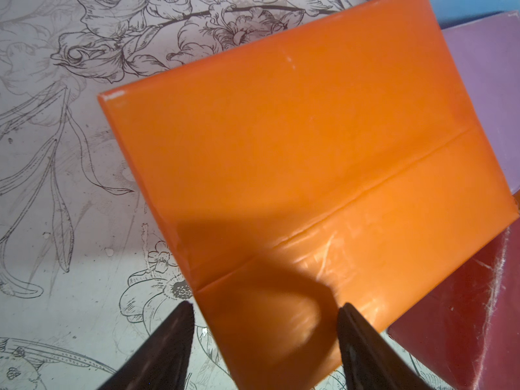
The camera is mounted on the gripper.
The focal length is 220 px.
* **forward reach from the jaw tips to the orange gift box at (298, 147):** 3.2 cm
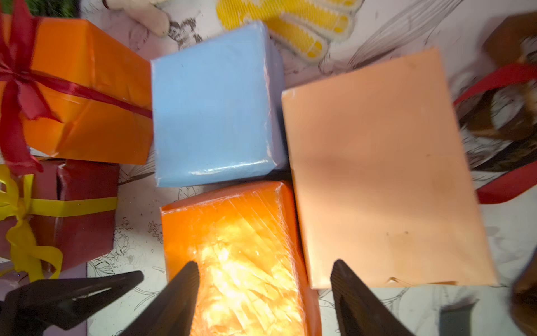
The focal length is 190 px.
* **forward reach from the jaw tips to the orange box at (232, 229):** 6.3 cm
